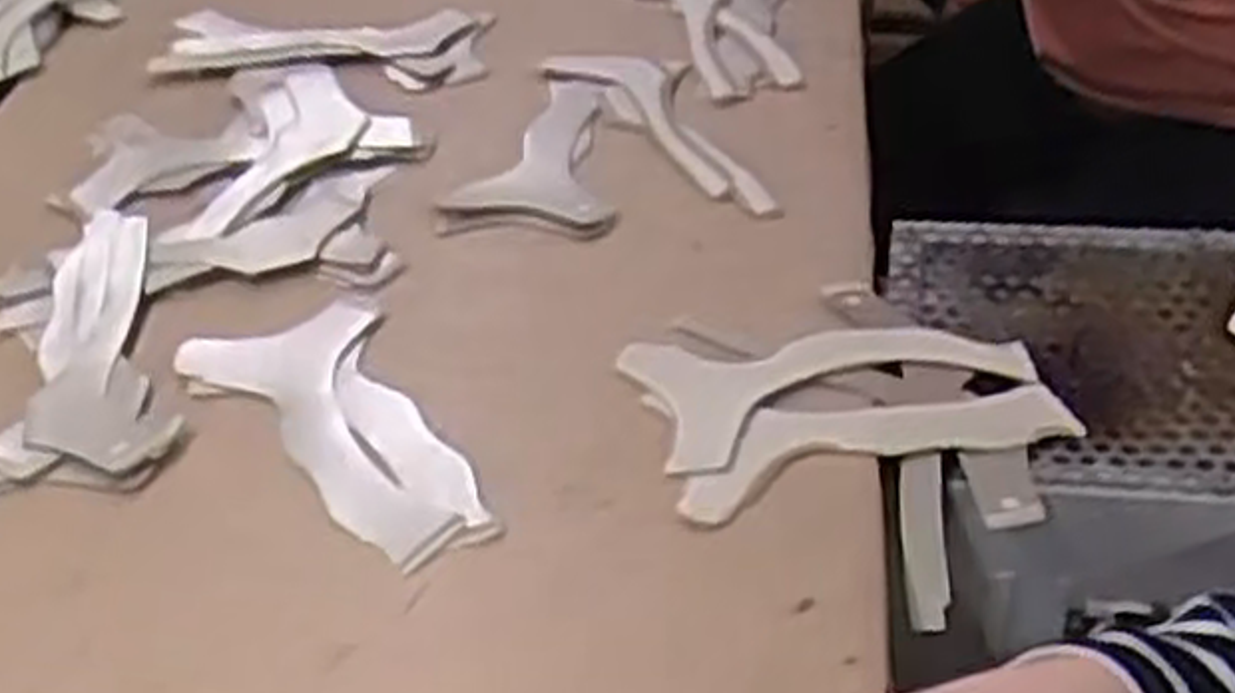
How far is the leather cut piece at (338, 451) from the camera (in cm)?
70.6
